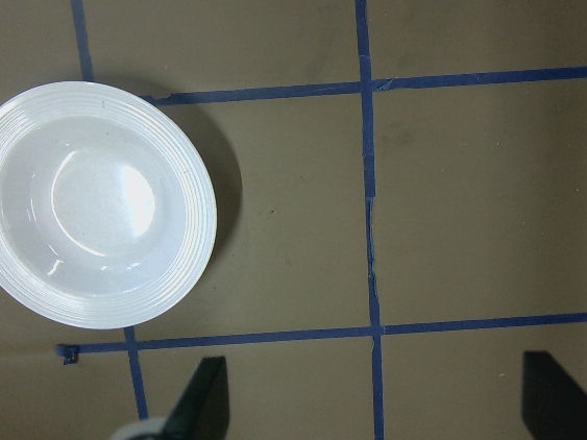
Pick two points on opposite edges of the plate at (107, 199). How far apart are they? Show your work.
Real span ≈ 21.9 cm
Edges: (108, 87), (108, 327)
Span in the image = 327 - 87 = 240 px
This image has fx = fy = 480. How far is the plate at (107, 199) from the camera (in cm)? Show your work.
Depth = focal length * real span / span in the image = 480 * 21.9 / 240 = 43.8 cm
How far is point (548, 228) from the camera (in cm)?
46.3
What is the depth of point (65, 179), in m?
0.441
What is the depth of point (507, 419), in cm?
50.8
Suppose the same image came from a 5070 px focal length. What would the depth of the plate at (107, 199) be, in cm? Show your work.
Depth = focal length * real span / span in the image = 5070 * 21.9 / 240 = 462.6 cm
